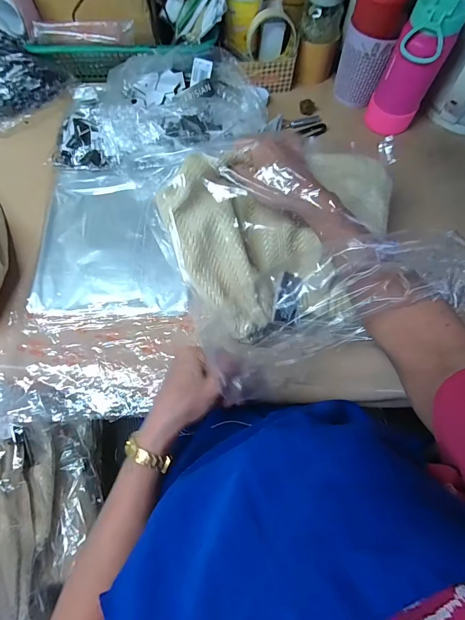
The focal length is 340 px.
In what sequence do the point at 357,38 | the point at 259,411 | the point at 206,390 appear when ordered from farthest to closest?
the point at 357,38 → the point at 259,411 → the point at 206,390

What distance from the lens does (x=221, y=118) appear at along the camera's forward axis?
0.573 m

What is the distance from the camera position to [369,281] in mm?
357

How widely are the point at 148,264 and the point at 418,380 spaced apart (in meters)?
0.368

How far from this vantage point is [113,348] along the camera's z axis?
0.453 metres

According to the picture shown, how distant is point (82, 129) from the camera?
1.761ft

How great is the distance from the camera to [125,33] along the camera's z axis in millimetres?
553

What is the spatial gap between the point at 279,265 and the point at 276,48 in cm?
44.9

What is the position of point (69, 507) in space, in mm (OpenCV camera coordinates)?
(-226, 272, 473)

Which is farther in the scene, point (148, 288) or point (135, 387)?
point (148, 288)

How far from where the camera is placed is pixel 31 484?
1.500ft

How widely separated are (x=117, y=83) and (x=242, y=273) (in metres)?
0.378

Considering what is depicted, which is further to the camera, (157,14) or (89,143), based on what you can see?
(157,14)

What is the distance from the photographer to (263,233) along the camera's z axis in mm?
432

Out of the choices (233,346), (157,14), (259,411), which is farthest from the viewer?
(157,14)

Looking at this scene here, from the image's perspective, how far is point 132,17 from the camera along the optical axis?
0.557 metres

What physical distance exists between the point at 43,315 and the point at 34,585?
0.330 meters

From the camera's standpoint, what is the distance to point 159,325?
0.469 metres

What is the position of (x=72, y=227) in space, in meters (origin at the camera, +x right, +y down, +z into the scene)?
(-0.251, -0.130, 0.514)

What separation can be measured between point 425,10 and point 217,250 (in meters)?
0.419

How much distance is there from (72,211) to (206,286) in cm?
28.9

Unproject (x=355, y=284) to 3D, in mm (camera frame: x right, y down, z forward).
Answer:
(129, -28, 368)

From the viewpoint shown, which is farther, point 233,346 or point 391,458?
point 233,346
